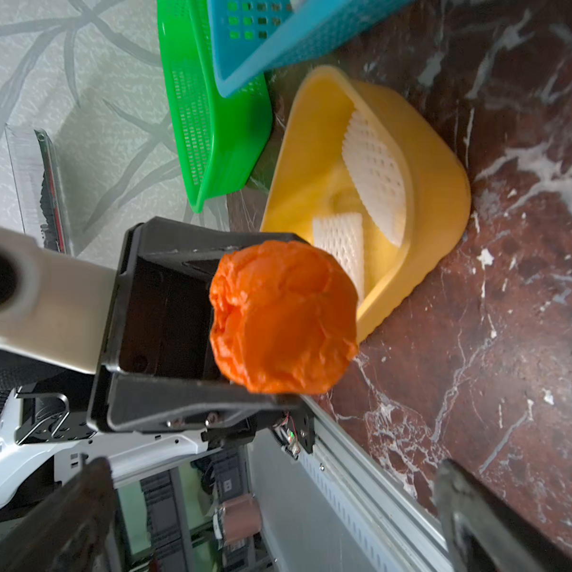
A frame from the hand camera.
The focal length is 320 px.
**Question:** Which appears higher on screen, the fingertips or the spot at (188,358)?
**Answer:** the spot at (188,358)

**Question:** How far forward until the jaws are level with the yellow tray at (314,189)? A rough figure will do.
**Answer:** ~28 cm

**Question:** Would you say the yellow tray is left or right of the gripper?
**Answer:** right

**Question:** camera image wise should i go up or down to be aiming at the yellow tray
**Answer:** up

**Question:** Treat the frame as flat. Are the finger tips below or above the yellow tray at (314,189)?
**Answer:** below

